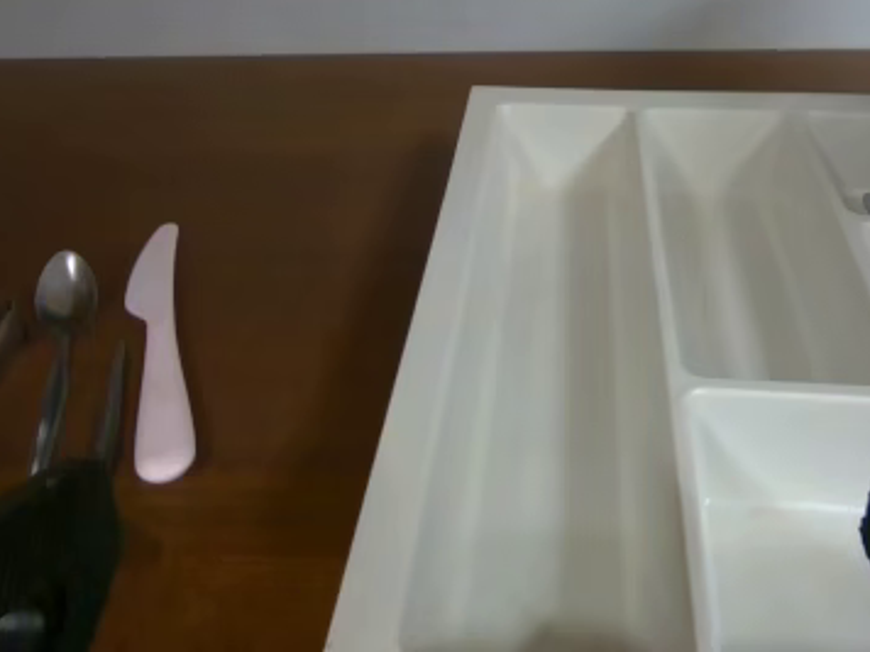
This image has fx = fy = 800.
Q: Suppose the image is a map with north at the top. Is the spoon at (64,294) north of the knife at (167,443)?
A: Yes
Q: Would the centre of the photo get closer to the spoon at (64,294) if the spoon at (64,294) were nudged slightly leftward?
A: No
